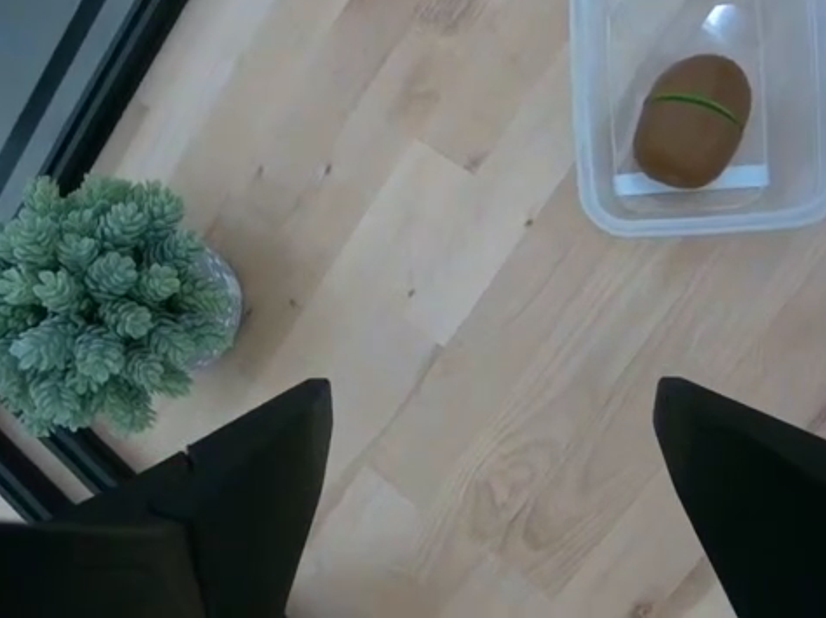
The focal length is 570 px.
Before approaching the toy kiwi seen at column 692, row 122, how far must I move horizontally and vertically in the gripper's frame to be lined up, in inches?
The alignment correction needed for the toy kiwi seen at column 692, row 122 in the end effector's frame is 4.3 in right and 1.9 in up.
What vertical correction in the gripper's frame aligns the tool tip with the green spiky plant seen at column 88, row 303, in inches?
The gripper's vertical error to the green spiky plant seen at column 88, row 303, expressed in its own frame, is 1.5 in down.
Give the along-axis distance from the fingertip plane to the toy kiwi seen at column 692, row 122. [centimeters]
19.1 cm along the approach axis.
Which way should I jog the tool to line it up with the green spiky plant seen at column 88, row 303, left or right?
Left for the green spiky plant seen at column 88, row 303.
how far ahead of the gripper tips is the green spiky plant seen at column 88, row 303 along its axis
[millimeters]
166 mm ahead.
